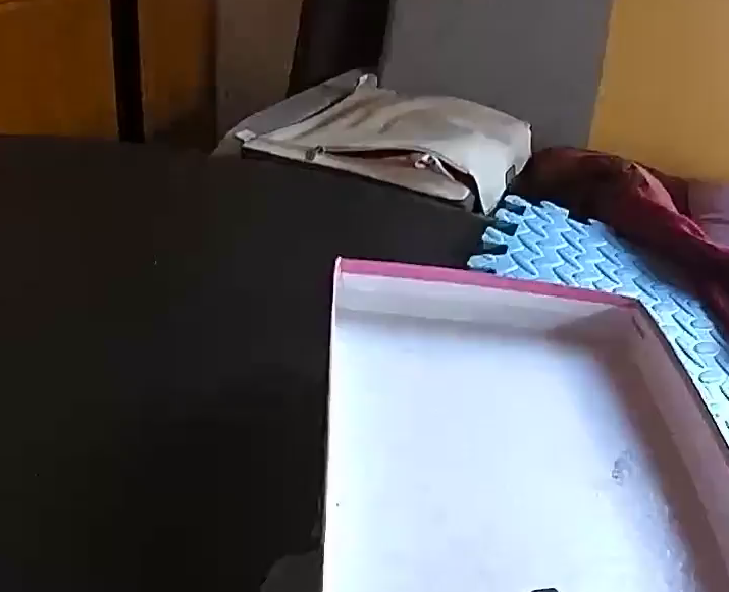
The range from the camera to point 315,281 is 40.5 cm.
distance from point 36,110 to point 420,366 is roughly 92.5 cm
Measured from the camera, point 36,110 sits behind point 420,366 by 62.4 cm.
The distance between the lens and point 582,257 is 46.9 cm.
